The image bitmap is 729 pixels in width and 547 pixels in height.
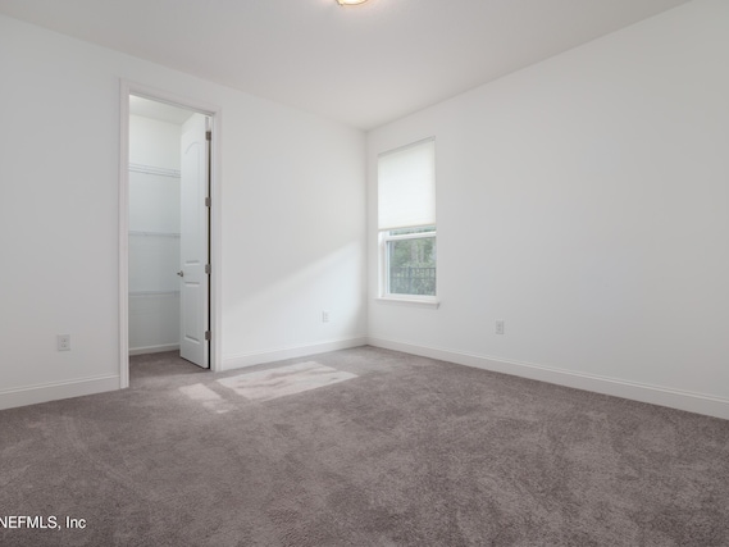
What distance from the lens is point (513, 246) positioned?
11.7ft

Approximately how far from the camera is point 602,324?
9.90ft

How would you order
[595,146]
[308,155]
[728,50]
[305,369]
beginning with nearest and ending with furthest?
[728,50], [595,146], [305,369], [308,155]

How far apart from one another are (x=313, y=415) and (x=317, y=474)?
0.75m

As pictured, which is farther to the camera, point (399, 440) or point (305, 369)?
point (305, 369)

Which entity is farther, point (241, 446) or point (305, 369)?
point (305, 369)

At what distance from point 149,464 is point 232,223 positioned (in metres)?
2.36

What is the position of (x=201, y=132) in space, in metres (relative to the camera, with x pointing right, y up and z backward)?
(-1.58, 1.37, -3.80)

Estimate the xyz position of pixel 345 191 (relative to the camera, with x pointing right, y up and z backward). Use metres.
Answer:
(-0.23, 0.99, -4.77)

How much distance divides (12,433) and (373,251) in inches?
144

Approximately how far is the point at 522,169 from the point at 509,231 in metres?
0.55

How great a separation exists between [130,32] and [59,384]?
2.59 m

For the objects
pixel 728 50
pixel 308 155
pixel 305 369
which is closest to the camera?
pixel 728 50

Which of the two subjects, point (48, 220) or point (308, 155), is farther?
point (308, 155)

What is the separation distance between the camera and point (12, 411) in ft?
8.32

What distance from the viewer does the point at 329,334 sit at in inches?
181

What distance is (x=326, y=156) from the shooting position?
4566mm

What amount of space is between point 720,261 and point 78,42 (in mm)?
4670

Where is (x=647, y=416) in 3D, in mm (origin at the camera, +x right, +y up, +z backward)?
(1793, -909, -2539)

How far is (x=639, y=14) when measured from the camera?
2725 mm

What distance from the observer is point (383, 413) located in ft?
8.53

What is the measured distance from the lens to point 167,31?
2816 mm

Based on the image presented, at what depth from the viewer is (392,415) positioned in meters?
2.56
